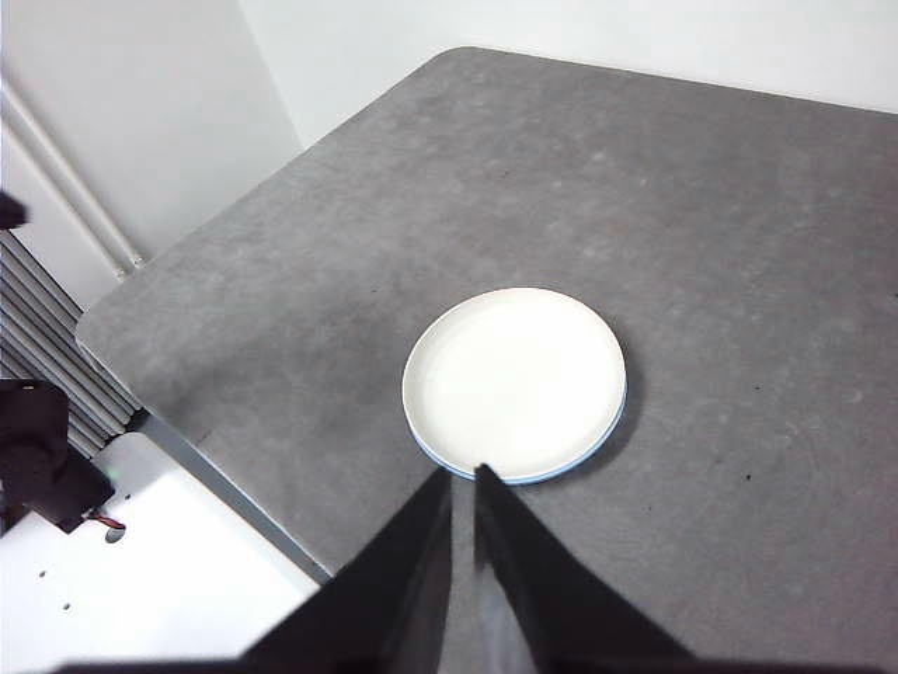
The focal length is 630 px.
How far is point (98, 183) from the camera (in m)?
1.347
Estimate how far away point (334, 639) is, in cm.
6.9
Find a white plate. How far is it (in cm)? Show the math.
Location: (515, 378)
Edge pixels: (403, 385), (625, 385)
Span in the image = 625 - 403 = 222 px
Real span: about 20.3 cm
Distance from the camera = focal length * real span / span in the image = 630 * 20.3 / 222 = 57.6 cm
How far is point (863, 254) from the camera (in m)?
0.604
